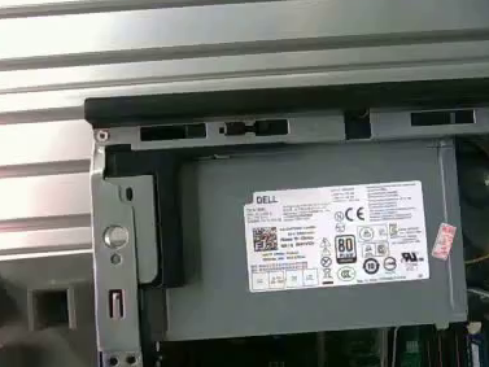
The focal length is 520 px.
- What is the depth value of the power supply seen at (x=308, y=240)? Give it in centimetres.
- 22.0 centimetres
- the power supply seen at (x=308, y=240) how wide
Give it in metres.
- 0.080 metres
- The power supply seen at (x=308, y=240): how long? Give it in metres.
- 0.112 metres
